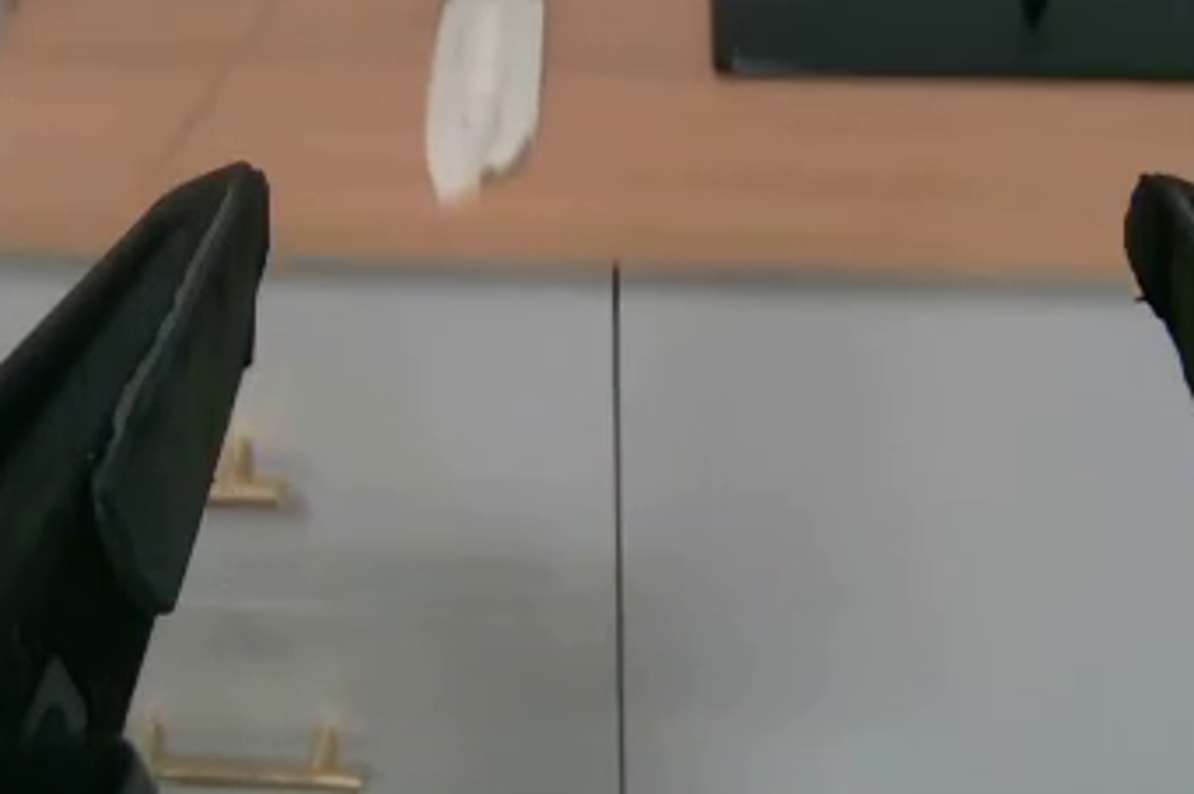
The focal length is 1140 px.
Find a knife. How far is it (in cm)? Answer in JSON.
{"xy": [488, 47], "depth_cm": 42.9}
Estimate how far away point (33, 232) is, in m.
0.399
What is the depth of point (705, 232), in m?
0.394
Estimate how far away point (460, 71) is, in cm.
42.8
